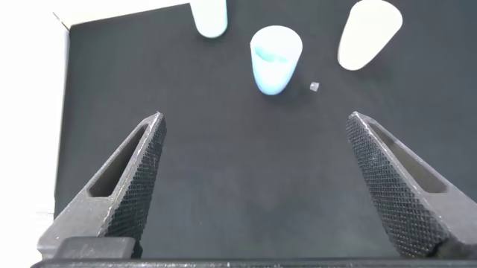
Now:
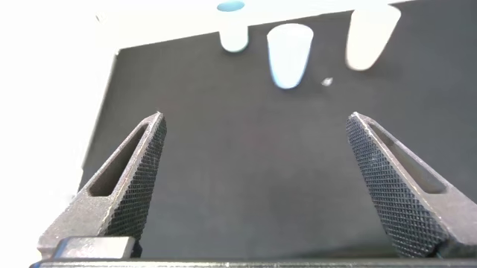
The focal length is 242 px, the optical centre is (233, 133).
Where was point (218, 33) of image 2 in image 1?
[188, 5]
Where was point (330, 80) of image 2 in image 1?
[318, 84]
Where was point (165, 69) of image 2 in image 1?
[130, 60]
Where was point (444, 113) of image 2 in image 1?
[430, 131]
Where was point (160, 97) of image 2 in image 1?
[129, 101]
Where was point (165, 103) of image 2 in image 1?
[135, 110]
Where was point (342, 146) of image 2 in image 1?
[325, 171]
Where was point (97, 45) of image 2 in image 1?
[39, 30]
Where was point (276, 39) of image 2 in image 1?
[261, 41]
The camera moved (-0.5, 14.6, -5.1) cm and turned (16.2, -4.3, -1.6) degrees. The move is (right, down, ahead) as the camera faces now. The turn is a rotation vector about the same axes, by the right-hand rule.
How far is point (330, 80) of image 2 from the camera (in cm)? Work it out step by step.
Same point in image 1: (318, 84)
Lens distortion: small
With the camera's turn undone = (318, 84) rotated by (-16.2, 4.3, 1.6) degrees = (338, 155)
Shift in y = 155 − 80 = 75 px
Pixels from centre = 155 − 133 = 22 px
Depth = (focal length × move down − pixels from centre × move ahead) ÷ shift = (242 × 14.6 − 22 × (-5.1)) ÷ 75 = (3533.2 − (-112.2)) ÷ 75 = 3645.4 ÷ 75 = 48.6 cm
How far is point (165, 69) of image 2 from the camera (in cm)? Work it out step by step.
Same point in image 1: (130, 60)
Lens distortion: small
With the camera's turn undone = (130, 60) rotated by (-16.2, 4.3, 1.6) degrees = (156, 129)
Shift in y = 129 − 69 = 60 px
Pixels from centre = 129 − 133 = -4 px
Depth = (focal length × move down − pixels from centre × move ahead) ÷ shift = (242 × 14.6 − (-4) × (-5.1)) ÷ 60 = (3533.2 − 20.4) ÷ 60 = 3512.8 ÷ 60 = 58.5 cm
